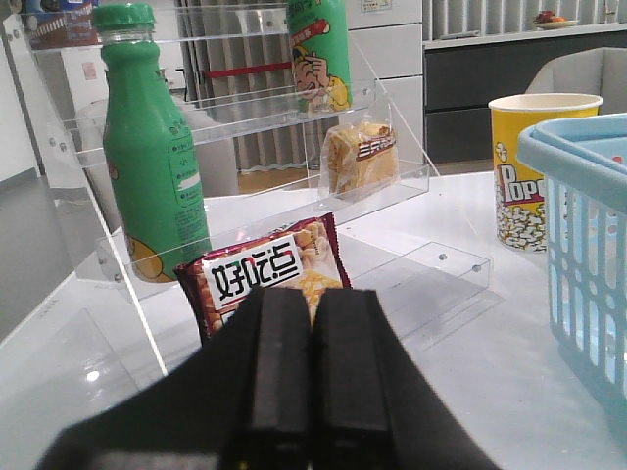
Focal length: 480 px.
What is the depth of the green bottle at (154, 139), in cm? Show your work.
Physical span ≈ 6.4 cm
Edges: (104, 150), (191, 131)
Span in pixels = sqrt((191 - 104)^2 + (150 - 131)^2) = 89 px
Depth = focal length * physical span / span in pixels = 480 * 6.4 / 89 = 34.5 cm
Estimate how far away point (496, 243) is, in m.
0.631
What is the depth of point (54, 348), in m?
0.493
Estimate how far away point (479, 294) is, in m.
0.515
